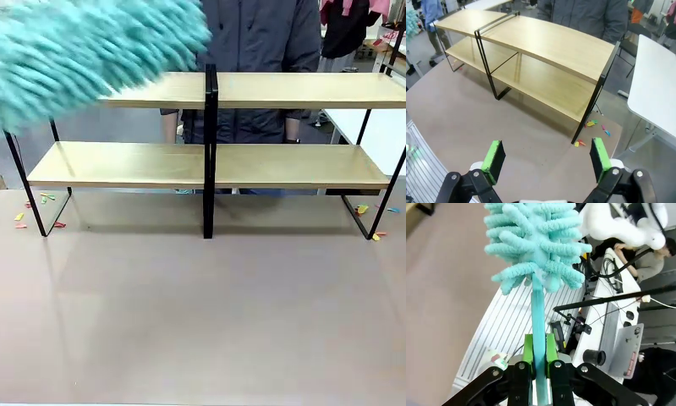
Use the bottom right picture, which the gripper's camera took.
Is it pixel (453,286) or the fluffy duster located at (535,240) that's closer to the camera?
the fluffy duster located at (535,240)
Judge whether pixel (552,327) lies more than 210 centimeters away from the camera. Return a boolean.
false
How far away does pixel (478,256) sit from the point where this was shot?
about 55.7 centimeters
